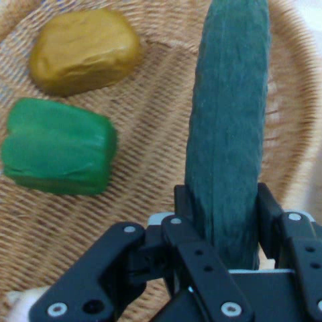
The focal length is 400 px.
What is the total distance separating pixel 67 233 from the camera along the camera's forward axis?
0.331m

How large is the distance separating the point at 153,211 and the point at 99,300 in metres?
0.228

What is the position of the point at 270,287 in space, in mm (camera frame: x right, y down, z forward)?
(30, 34, 111)

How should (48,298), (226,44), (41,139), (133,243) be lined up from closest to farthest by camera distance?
(48,298)
(133,243)
(226,44)
(41,139)

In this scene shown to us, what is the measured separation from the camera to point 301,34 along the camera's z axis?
0.319 meters

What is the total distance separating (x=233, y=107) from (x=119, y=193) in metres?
0.186

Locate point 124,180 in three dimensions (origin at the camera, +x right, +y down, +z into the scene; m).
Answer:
(-0.031, 0.016, 0.341)

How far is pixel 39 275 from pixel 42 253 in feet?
0.056

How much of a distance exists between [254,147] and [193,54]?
0.221 m

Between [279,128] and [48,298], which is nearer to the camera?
[48,298]

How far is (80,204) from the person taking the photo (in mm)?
337

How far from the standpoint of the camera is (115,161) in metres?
0.346

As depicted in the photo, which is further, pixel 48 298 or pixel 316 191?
pixel 316 191

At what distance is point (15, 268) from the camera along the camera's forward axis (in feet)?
1.064

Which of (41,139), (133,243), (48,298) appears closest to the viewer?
(48,298)

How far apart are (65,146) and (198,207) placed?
0.507 feet

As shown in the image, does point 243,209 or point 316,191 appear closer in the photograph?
point 243,209

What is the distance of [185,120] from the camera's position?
13.96 inches

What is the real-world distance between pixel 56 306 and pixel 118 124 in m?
0.264

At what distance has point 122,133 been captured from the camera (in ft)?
1.161

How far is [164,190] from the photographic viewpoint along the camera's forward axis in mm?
337

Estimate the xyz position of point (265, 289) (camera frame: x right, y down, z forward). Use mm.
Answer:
(28, 35, 111)

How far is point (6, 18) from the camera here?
0.349 m
